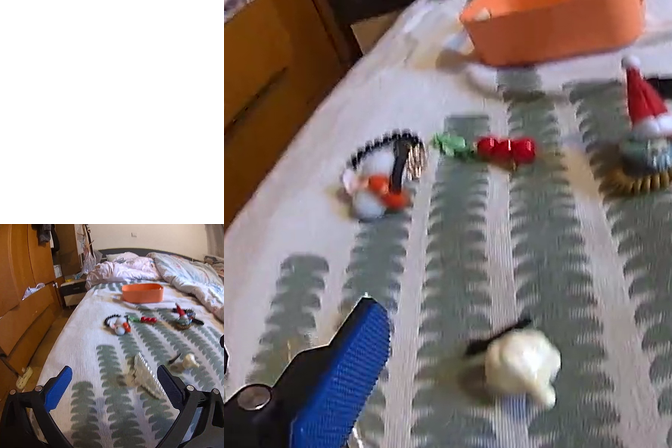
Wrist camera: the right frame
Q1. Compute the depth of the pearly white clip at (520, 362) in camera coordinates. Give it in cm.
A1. 20 centimeters

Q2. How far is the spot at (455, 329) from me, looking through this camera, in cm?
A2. 27 centimeters

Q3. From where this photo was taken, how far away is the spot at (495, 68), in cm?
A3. 49 centimeters

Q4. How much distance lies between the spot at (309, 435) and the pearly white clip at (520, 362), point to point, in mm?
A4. 139 millimeters

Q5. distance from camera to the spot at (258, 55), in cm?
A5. 111 centimeters

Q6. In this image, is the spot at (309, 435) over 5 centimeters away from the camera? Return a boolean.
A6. True

